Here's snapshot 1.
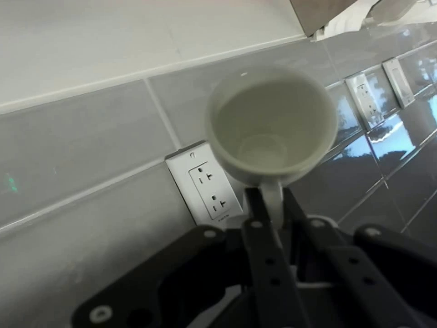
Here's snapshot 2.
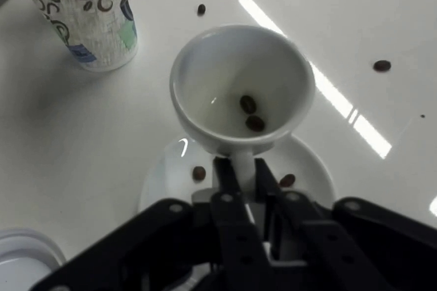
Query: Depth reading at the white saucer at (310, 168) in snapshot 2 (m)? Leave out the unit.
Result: 0.232
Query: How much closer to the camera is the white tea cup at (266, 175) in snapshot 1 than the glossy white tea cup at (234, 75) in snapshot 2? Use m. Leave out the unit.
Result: 0.033
